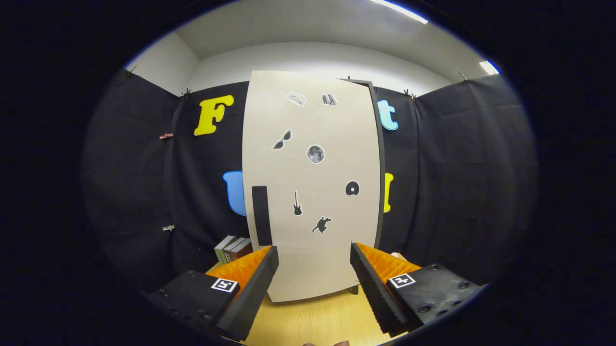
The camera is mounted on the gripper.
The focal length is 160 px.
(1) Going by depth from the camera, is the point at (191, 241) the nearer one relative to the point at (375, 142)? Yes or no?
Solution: no
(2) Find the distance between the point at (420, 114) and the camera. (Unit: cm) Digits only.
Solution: 84.0
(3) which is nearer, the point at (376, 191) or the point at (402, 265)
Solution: point at (402, 265)
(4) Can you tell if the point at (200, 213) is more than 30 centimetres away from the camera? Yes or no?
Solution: yes
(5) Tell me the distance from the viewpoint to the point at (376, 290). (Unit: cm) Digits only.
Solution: 6.5
